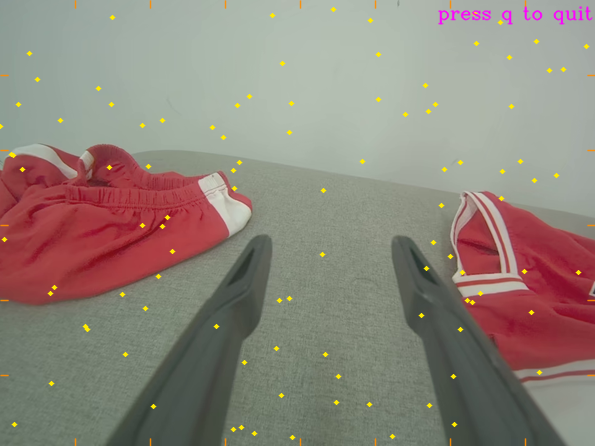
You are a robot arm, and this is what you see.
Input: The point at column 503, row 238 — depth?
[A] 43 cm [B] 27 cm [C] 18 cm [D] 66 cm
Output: B
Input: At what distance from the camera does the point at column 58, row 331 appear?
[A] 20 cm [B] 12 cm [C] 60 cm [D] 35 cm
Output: A
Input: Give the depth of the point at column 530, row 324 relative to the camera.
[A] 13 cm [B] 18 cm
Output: B
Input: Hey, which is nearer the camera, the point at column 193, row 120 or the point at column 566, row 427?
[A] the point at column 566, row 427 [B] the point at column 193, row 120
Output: A
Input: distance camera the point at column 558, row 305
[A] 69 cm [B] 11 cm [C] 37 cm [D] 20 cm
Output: D
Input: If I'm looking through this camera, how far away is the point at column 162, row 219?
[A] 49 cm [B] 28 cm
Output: B
